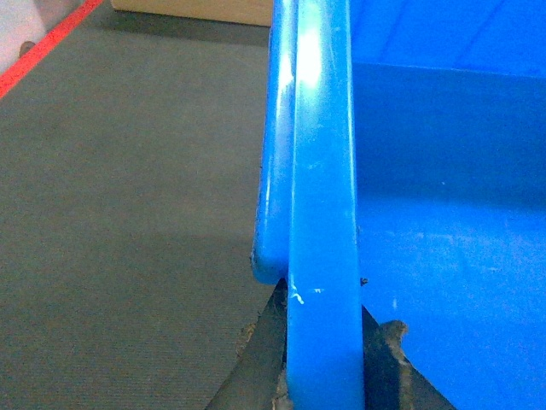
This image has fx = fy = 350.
Prompt: I want to know how far pixel (98, 81) is from pixel (126, 368). Give it in cm. Use a full sentence.
Response: The segment joining pixel (98, 81) and pixel (126, 368) has a length of 56.7cm.

Prompt: Please tell me the depth of pixel (218, 26) as seen from the camera. Give it in cm. Use a full sentence.
Response: The z-distance from the camera to pixel (218, 26) is 88.2cm.

Prompt: Range to pixel (98, 81), in cm? Use a full sentence.
Response: Relative to the camera, pixel (98, 81) sits at a depth of 66.2cm.

Prompt: how much further back is pixel (231, 266) compared to pixel (126, 368)
Give it in cm. Use a full sentence.
Response: Taking pixel (126, 368) as the reference, pixel (231, 266) is farther away by 8.3cm.

Prompt: please estimate depth for pixel (461, 319)
Give it in cm. Use a full sentence.
Response: From the viewpoint of this photo, pixel (461, 319) is 22.9cm away.

